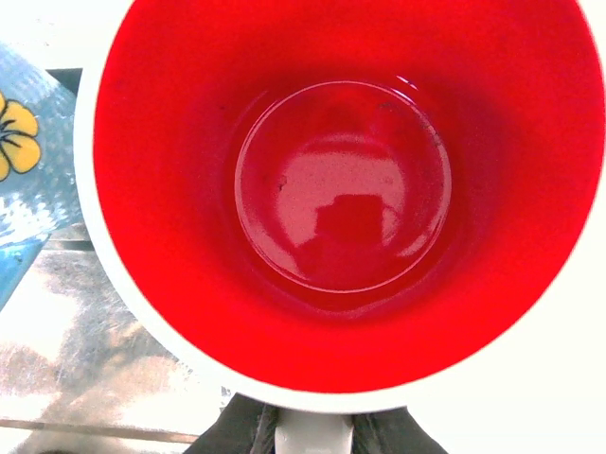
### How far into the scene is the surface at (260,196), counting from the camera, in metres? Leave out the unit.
0.123

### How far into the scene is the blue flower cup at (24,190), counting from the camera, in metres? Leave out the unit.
0.106

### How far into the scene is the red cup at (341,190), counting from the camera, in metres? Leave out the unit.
0.125

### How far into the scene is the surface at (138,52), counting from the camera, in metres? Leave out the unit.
0.065

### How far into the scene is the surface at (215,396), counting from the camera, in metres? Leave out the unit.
0.161

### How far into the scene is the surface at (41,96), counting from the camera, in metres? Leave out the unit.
0.110

